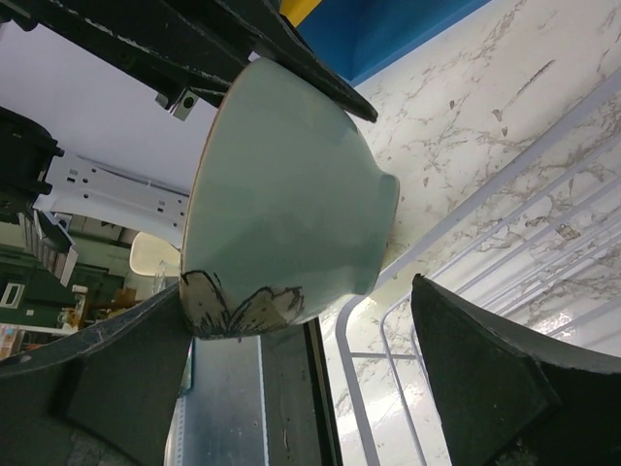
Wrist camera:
I'm checking: the spot at pixel x=403, y=215 further than 190 millimetres from the camera?
1: No
2: Yes
2

Guess how far the spot at pixel x=271, y=58 is from the lens.
1: 140 millimetres
2: 83 millimetres
1

Depth estimate for the spot at pixel x=74, y=311, please.
1: 4989 millimetres
2: 10915 millimetres
1

Compute the depth difference, the spot at pixel x=186, y=418 minus the spot at pixel x=156, y=397.
1: 160 millimetres
2: 333 millimetres
3: 77 millimetres
4: 693 millimetres
4

distance from the spot at pixel x=451, y=39 to the spot at pixel x=403, y=215?
1: 930 millimetres
2: 562 millimetres
3: 205 millimetres
4: 339 millimetres
3

Please tell me the depth of the spot at pixel x=21, y=346 as seen from the camera.
1: 5576 millimetres
2: 3346 millimetres
2

So how far away from us is the spot at pixel x=451, y=39 in this picture?
1: 284 millimetres
2: 421 millimetres
3: 623 millimetres
4: 923 millimetres
2

